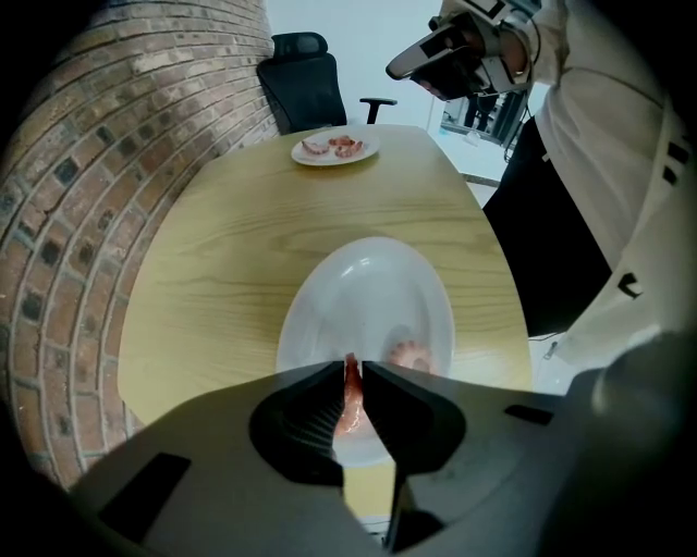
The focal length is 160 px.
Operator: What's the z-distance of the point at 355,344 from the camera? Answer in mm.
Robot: 123 mm
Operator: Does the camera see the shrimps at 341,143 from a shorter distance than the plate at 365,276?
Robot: no
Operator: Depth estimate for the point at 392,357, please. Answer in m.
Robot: 0.116 m
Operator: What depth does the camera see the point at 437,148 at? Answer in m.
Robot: 0.244 m
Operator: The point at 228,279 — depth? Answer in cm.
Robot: 15.8 cm
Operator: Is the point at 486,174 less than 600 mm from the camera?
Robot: no
